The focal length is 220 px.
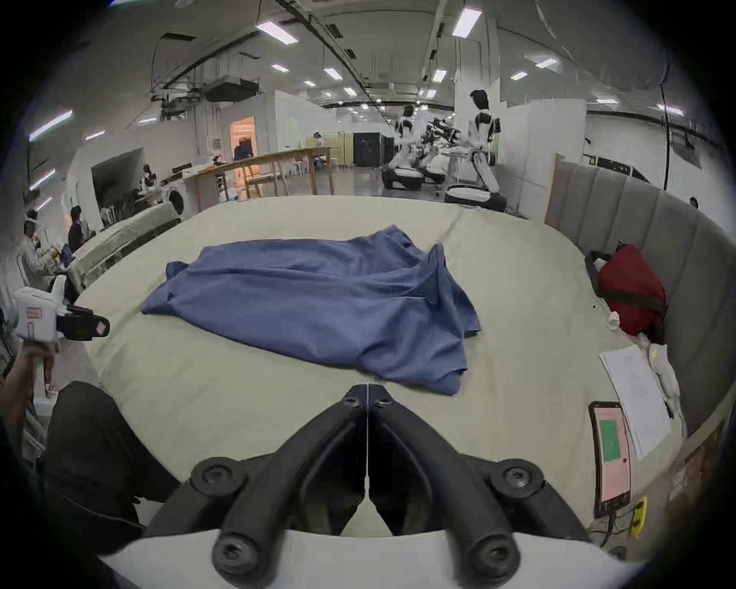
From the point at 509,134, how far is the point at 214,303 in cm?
401.1

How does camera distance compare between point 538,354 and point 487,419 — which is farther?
point 538,354

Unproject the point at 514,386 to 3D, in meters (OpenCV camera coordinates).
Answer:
(0.180, 0.112, 0.213)

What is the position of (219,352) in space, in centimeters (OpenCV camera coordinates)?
(-20.8, 8.1, 25.3)

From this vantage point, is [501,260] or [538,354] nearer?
[538,354]

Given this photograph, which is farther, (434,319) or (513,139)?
(513,139)

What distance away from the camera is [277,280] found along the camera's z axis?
0.364 meters

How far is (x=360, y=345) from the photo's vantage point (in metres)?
0.252

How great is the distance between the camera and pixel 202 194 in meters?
2.020

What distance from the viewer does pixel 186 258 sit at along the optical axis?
1.650 ft

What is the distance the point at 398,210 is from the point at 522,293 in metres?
0.569

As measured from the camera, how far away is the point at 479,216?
79.2 centimetres

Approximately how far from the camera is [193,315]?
0.294 metres

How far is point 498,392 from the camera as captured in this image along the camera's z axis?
21.1cm

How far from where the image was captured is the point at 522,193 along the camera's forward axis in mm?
2351

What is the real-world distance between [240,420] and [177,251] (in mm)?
708

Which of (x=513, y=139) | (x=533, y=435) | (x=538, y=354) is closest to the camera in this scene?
(x=533, y=435)

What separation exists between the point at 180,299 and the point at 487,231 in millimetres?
850

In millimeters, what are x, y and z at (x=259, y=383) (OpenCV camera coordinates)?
(-128, 104, 223)

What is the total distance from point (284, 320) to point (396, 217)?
0.547m

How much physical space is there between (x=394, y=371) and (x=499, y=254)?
452 millimetres

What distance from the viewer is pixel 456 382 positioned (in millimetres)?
221

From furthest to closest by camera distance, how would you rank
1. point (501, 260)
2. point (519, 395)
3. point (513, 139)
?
point (513, 139) > point (501, 260) > point (519, 395)
